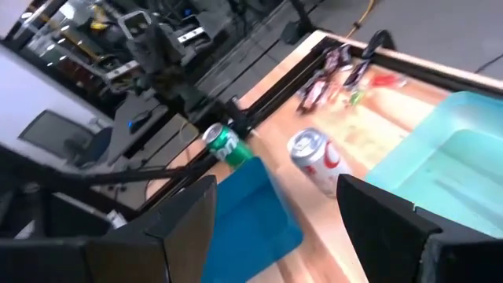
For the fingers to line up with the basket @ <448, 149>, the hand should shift 270 mm to the right.
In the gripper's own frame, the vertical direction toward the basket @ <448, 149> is down.
